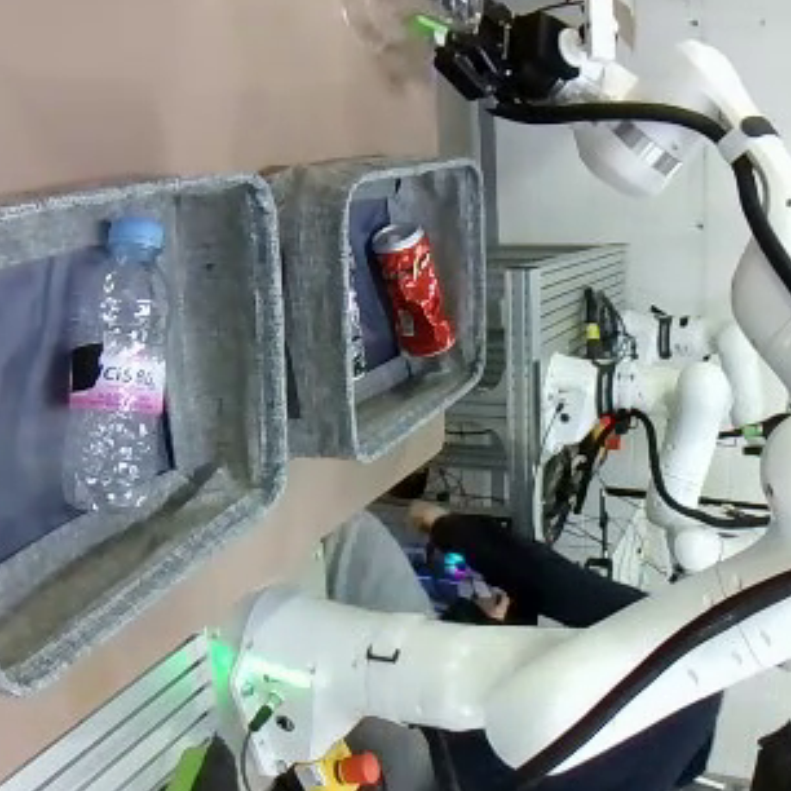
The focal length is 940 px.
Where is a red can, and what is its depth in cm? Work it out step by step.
Position in the image: (425, 334)
Endpoints: (395, 226), (431, 356)
Size in pixels = √((431 − 395)² + (356 − 226)²) = 135 px
Physical size ≈ 13.2 cm
Distance from the camera = focal length × physical size ÷ size in pixels = 940 × 13.2 ÷ 135 = 91.9 cm
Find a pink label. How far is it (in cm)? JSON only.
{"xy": [133, 378], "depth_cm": 50.3}
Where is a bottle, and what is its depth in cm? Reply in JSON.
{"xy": [120, 326], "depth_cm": 50.6}
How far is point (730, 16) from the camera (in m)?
2.999
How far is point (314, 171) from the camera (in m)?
0.665
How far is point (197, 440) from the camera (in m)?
0.622
